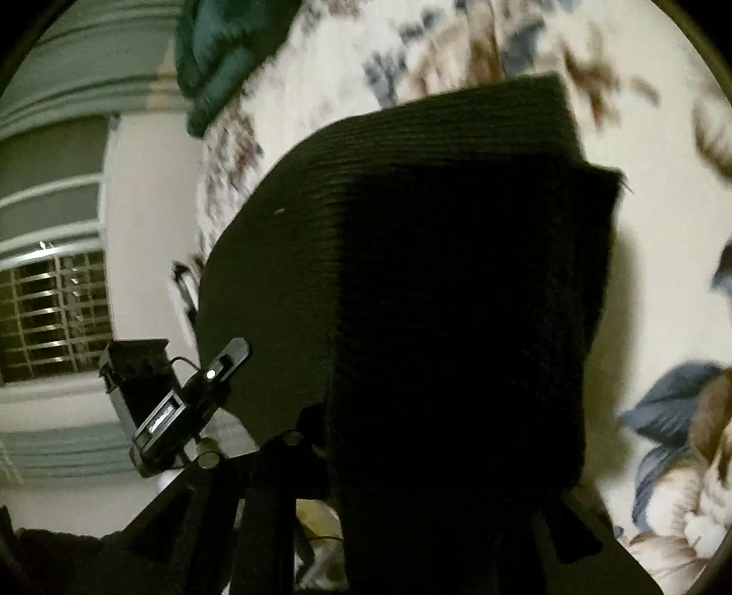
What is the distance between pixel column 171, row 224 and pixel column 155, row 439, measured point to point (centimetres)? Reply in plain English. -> The distance is about 131.4 cm.
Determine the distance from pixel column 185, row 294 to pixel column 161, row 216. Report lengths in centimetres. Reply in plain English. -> Roughly 59.2 cm in a straight line.
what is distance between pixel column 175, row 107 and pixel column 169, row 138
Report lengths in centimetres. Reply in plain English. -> Around 18.5 cm, point to point.
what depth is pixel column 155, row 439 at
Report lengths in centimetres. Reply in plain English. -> Maybe 15.1 cm.
